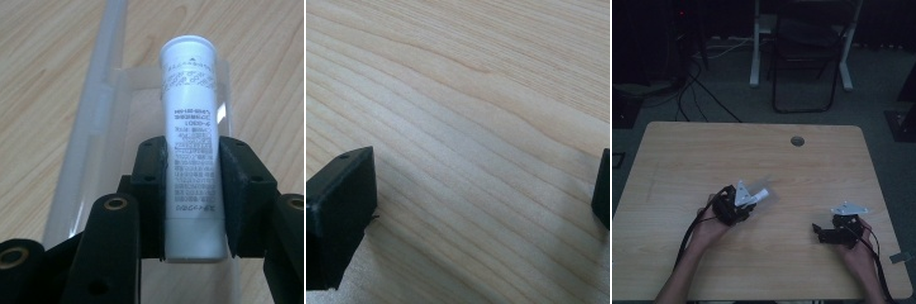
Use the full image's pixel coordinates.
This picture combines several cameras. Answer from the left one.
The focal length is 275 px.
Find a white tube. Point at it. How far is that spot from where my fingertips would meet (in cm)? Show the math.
Where the fingertips would meet: pixel (191, 168), depth: about 11.2 cm
White tube: pixel (190, 135), depth: about 9.8 cm
Forward = object depth - fingertip depth = 9.8 - 11.2 = -1.4 cm
Right of the fingertips: about -0.1 cm
Down from the fingertips: about -1.2 cm
Total distance = sqrt(forward^2 + right^2 + down^2) = sqrt((-1.4)^2 + (-0.1)^2 + (-1.2)^2) = 1.8 cm
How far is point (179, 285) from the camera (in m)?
0.135
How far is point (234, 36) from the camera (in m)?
0.207
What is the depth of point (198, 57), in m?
0.114
